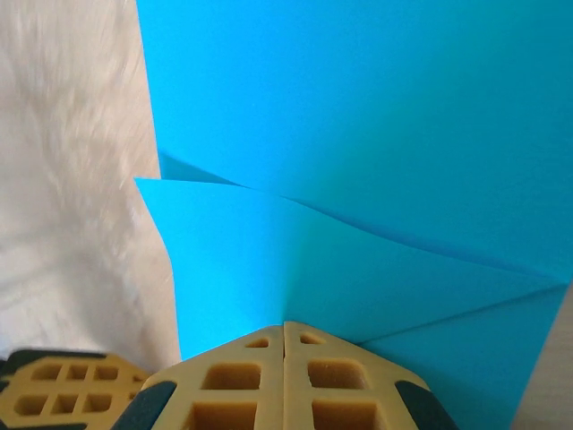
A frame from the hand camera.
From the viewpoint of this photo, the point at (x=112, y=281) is 16.5 centimeters away.
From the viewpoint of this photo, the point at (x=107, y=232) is 14.9 centimeters away.
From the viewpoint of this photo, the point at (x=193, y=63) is 8.7 centimeters away.
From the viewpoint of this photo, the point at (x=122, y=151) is 11.9 centimeters away.
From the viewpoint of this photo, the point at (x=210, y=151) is 9.3 centimeters away.
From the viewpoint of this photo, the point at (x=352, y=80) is 6.2 centimeters away.
